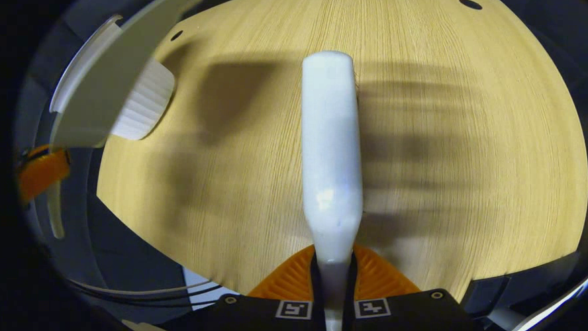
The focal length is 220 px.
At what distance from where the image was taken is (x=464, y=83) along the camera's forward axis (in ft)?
0.487

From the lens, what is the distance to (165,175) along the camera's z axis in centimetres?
25.8

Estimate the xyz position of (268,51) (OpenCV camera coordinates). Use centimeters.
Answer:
(-3.9, -16.9, 24.3)

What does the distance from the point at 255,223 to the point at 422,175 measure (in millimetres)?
158

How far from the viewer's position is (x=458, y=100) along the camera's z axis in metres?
0.149

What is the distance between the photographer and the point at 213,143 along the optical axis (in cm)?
23.5

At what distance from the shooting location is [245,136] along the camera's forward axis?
0.220 meters

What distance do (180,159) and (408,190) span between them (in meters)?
0.263

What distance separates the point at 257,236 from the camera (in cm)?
19.3

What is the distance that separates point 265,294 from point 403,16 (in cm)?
34.7

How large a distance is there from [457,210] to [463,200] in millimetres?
11

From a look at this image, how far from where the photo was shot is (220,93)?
0.825 ft

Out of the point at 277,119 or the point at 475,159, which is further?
the point at 277,119

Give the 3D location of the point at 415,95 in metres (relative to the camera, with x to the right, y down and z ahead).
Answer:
(0.113, -0.074, 0.166)

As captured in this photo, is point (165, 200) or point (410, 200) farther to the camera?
point (165, 200)

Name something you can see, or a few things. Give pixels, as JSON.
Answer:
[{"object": "broom", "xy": [330, 147]}]

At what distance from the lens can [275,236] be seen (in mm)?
187
